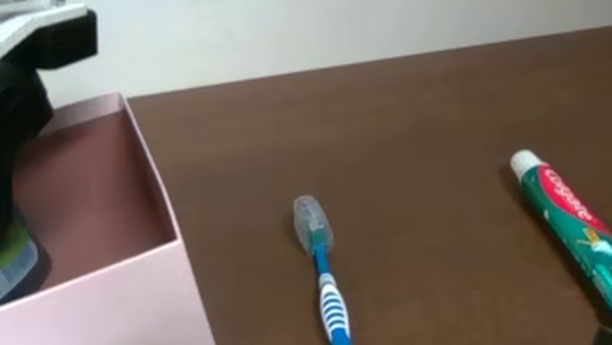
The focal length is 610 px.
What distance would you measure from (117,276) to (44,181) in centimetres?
18.0

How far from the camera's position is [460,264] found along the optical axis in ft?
1.16

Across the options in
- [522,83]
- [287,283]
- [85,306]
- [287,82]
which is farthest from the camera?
[287,82]

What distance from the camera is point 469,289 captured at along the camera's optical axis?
33.7 cm

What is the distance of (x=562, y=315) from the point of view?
314 millimetres

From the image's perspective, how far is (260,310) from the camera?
345mm

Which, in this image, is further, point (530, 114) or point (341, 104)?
point (341, 104)

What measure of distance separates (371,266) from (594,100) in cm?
25.1

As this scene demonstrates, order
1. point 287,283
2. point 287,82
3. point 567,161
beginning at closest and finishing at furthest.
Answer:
point 287,283 < point 567,161 < point 287,82

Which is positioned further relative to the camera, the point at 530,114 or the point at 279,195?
the point at 530,114

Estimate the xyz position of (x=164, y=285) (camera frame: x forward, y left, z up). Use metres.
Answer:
(0.257, 0.060, -0.047)

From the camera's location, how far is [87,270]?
39.4 centimetres

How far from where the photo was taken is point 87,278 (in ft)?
0.79

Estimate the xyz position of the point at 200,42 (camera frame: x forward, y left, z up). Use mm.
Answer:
(602, 106, 131)

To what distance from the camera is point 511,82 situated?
0.54 meters

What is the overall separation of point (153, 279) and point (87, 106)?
7.53 inches

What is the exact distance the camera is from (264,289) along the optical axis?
0.36m

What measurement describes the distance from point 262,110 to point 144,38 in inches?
5.90

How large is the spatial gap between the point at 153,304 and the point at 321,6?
0.40m

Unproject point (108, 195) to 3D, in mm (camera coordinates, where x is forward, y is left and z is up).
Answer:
(410, 135, -15)

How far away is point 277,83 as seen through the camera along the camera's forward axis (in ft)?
1.98

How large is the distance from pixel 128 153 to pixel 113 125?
2.2 cm

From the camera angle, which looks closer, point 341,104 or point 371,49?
point 341,104
